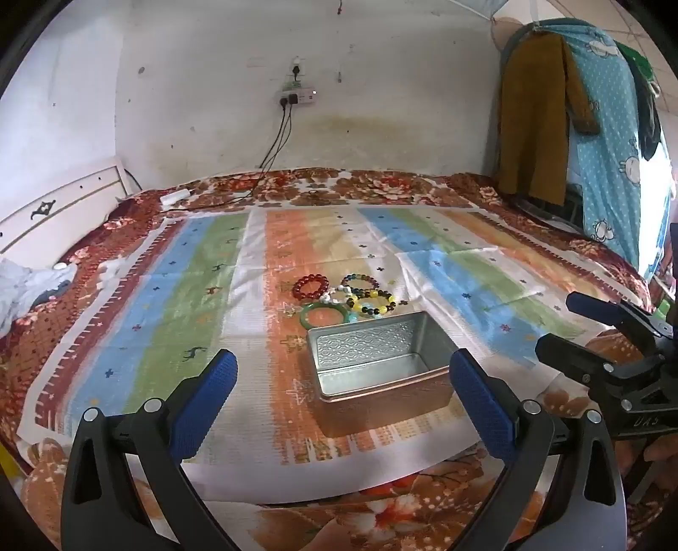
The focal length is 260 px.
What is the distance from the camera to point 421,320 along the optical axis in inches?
11.69

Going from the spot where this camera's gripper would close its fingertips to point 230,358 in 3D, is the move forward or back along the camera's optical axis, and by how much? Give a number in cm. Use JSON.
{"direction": "back", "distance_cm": 2.9}

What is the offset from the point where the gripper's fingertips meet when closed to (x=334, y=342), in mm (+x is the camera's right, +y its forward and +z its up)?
(-10, 152, -34)

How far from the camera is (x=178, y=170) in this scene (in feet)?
3.342

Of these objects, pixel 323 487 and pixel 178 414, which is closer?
pixel 178 414

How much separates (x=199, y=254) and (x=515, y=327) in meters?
0.687

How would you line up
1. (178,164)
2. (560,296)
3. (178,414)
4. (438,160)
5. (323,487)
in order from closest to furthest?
(178,414)
(323,487)
(560,296)
(178,164)
(438,160)

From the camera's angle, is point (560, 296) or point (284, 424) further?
point (560, 296)

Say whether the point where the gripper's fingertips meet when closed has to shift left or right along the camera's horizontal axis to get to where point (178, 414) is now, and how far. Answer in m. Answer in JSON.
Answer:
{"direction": "left", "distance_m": 0.050}

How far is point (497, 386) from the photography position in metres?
0.076

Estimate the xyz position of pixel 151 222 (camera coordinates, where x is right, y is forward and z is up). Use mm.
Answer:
(-703, 750, 211)

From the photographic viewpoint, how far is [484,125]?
1.189 meters

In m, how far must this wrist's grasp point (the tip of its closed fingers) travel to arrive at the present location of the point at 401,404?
0.132

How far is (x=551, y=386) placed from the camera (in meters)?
0.242

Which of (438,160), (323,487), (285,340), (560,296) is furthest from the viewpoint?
(438,160)

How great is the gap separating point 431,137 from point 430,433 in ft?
4.572

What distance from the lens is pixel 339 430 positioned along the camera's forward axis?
0.218 metres

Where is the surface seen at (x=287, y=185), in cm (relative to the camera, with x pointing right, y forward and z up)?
(-25.1, 108.3, 41.8)

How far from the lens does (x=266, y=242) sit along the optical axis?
2.079ft

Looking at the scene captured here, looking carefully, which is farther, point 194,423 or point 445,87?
point 445,87

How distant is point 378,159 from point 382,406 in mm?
1245

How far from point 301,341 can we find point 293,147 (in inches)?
41.55

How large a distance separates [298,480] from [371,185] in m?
1.136

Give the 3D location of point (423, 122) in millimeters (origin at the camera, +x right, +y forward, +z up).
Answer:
(420, 1146, 827)

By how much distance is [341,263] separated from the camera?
0.550m

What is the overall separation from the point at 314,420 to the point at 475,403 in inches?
7.99

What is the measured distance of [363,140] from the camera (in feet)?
3.779
